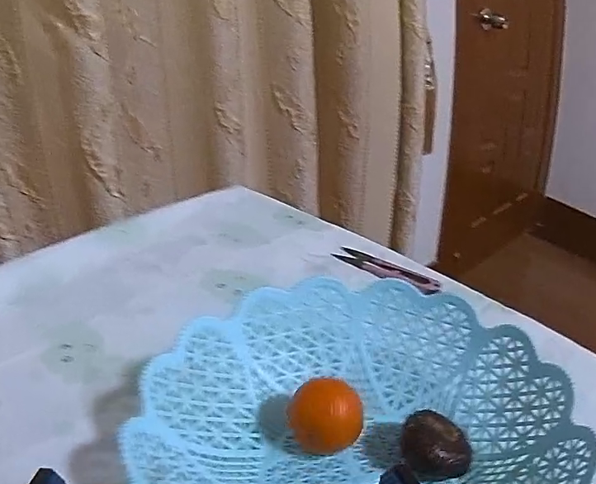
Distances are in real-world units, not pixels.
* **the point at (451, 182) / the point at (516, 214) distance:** 2.3 feet
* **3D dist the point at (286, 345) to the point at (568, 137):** 7.5 feet
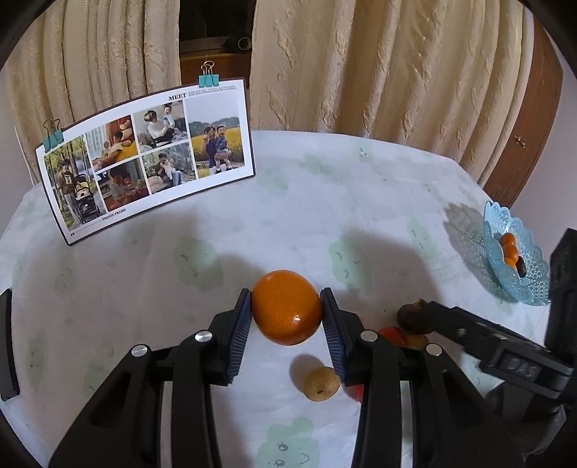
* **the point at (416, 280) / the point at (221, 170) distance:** 0.9 feet
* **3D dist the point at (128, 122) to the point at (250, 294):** 0.8 feet
